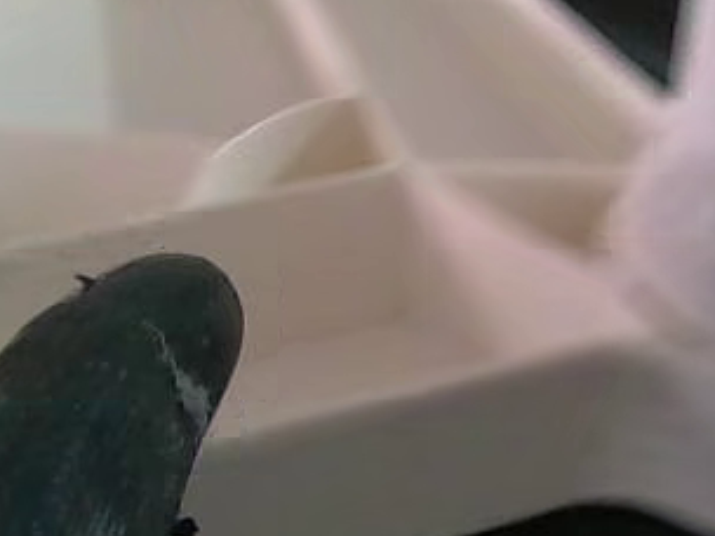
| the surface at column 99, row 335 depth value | 79 millimetres |
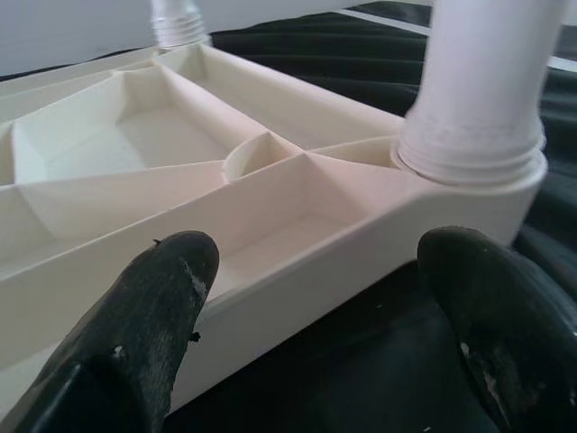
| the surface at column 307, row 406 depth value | 130 millimetres |
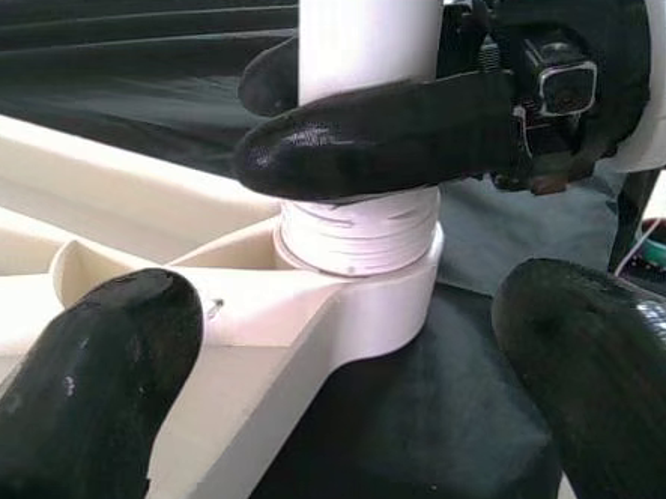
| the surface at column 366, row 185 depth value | 142 millimetres |
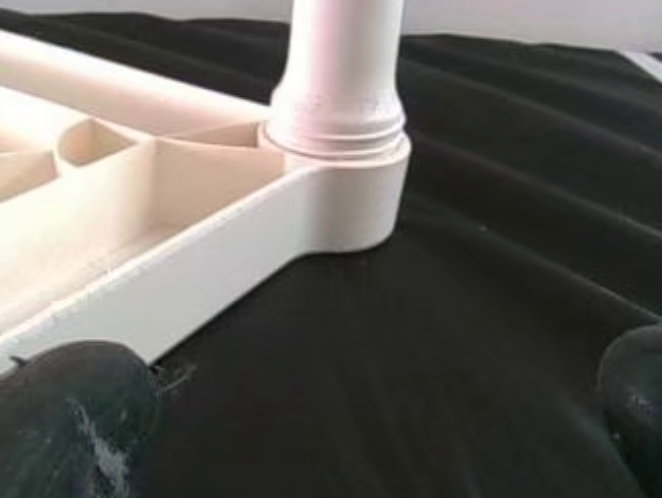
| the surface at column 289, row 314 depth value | 287 millimetres |
